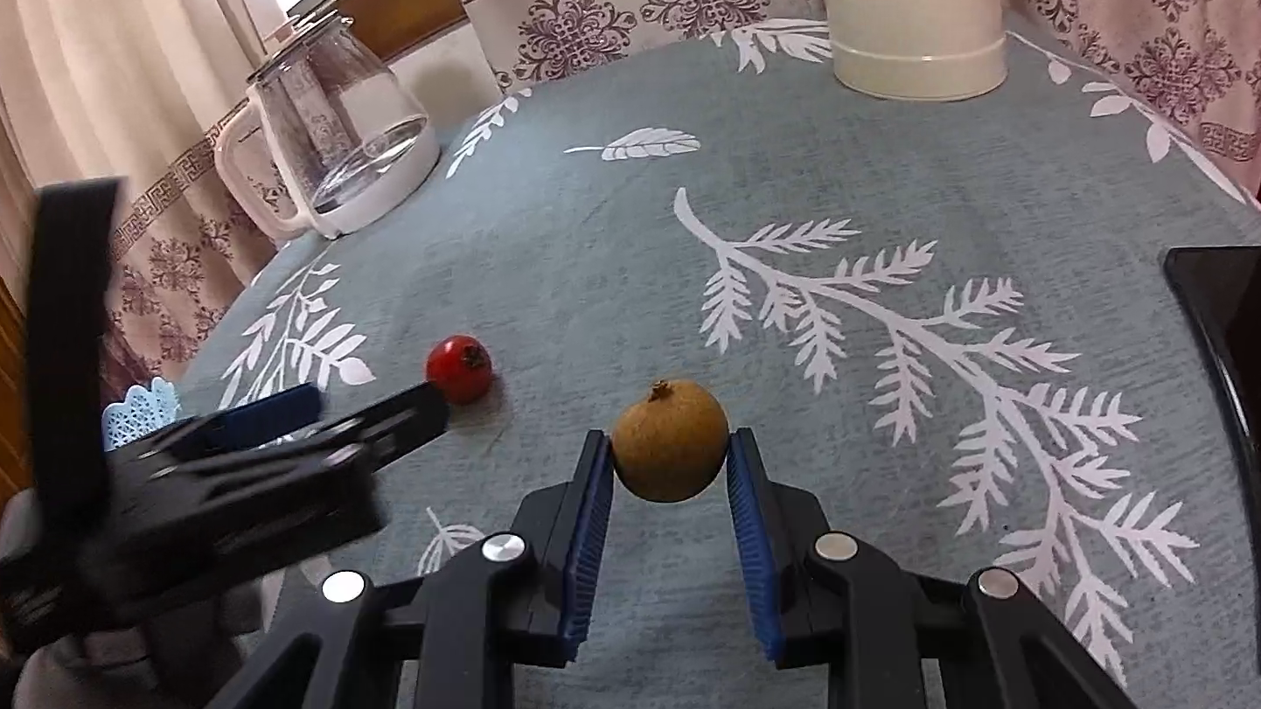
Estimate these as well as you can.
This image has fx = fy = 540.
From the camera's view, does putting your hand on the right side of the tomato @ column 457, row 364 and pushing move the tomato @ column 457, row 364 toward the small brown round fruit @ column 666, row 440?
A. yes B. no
B. no
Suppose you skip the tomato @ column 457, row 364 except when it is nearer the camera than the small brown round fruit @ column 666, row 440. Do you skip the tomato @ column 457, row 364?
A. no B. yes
B. yes
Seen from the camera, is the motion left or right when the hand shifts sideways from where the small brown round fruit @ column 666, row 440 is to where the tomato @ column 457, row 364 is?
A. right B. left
B. left
